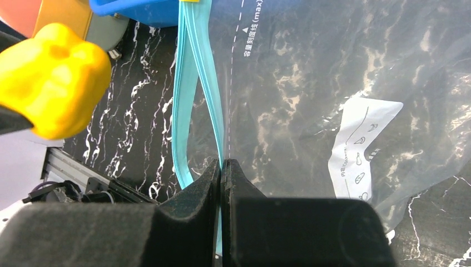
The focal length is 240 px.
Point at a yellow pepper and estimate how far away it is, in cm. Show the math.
Pixel: (54, 66)
Endpoints: (26, 117), (77, 36)
Apparent size = √((77 − 26)² + (117 − 36)²) = 96 px
True size ≈ 6.7 cm
Distance from the camera = focal length × true size ÷ apparent size = 240 × 6.7 ÷ 96 = 16.8 cm
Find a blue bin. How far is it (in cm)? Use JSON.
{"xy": [154, 12], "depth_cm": 42.8}
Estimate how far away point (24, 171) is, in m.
0.653
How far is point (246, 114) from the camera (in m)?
0.398
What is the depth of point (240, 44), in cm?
41.2
